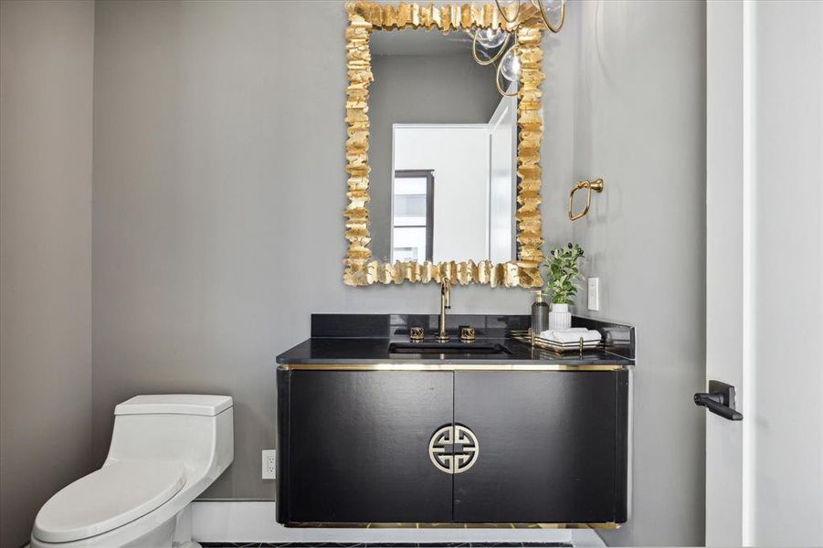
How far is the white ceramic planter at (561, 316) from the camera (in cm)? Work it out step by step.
Edge pixels: (559, 303), (559, 330)
True span ≈ 9.8 cm
Span in the image = 330 − 303 = 27 px
Focal length ≈ 470 px
Distance = focal length × true span ÷ span in the image = 470 × 9.8 ÷ 27 = 170.6 cm
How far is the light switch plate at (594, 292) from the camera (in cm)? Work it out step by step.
Edge pixels: (593, 277), (593, 311)
True span ≈ 12.4 cm
Span in the image = 311 − 277 = 34 px
Distance = focal length × true span ÷ span in the image = 470 × 12.4 ÷ 34 = 171.4 cm
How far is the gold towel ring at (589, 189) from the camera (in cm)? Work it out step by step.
Edge pixels: (598, 178), (570, 220)
True span ≈ 18.1 cm
Span in the image = √((598 − 570)² + (220 − 178)²) = 50 px
Distance = focal length × true span ÷ span in the image = 470 × 18.1 ÷ 50 = 170.1 cm
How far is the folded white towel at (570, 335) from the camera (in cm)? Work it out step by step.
Edge pixels: (539, 335), (601, 335)
True span ≈ 20.6 cm
Span in the image = 601 − 539 = 62 px
Distance = focal length × true span ÷ span in the image = 470 × 20.6 ÷ 62 = 156.2 cm
